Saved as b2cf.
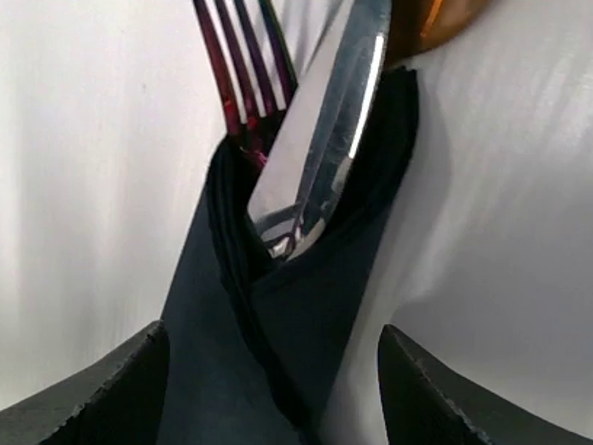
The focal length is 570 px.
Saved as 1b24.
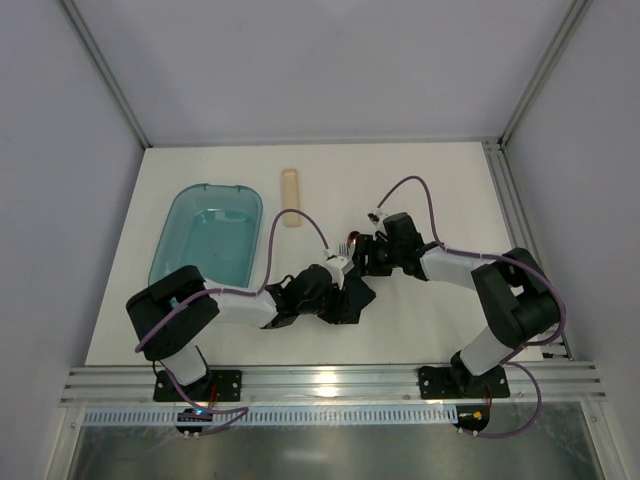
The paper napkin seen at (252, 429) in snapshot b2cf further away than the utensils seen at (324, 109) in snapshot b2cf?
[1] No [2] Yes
[2] Yes

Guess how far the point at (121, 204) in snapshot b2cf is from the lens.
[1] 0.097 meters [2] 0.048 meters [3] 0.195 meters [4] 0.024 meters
[3] 0.195 meters

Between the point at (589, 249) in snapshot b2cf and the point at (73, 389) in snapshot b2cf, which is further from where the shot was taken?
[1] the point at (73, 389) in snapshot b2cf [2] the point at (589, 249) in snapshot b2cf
[2] the point at (589, 249) in snapshot b2cf

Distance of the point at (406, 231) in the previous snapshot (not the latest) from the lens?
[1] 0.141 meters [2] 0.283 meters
[1] 0.141 meters

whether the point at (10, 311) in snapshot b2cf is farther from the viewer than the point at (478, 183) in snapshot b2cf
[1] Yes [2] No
[1] Yes

